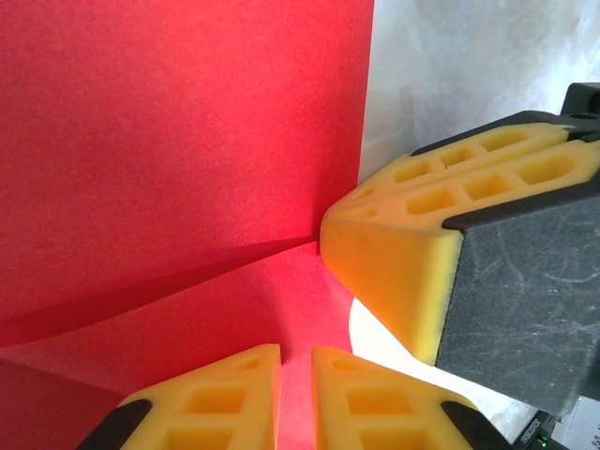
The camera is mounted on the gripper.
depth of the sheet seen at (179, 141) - 7.2 cm.
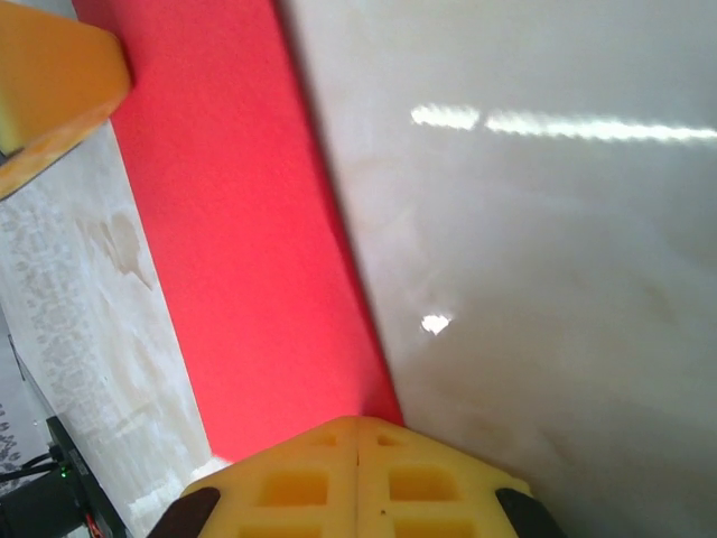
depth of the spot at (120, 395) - 24.1 cm.
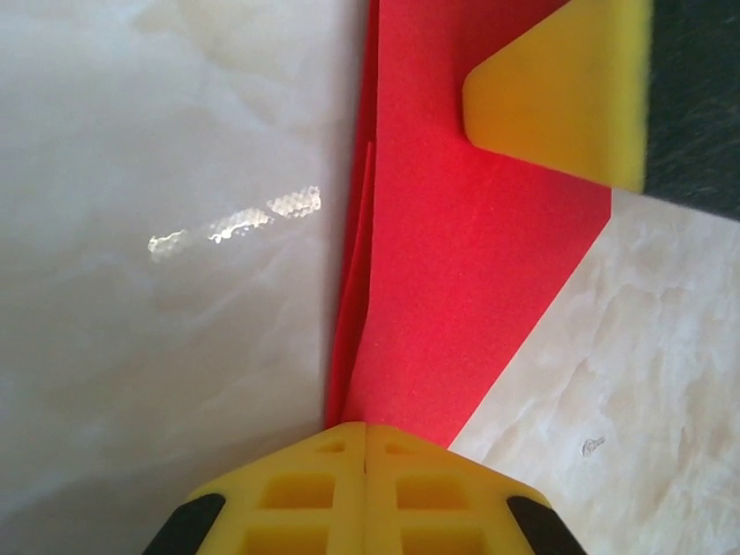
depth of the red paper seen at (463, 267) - 10.7 cm.
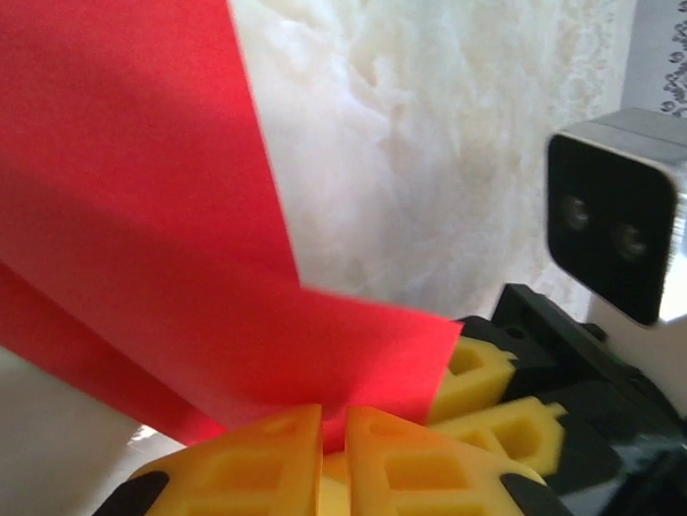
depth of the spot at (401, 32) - 14.1 cm.
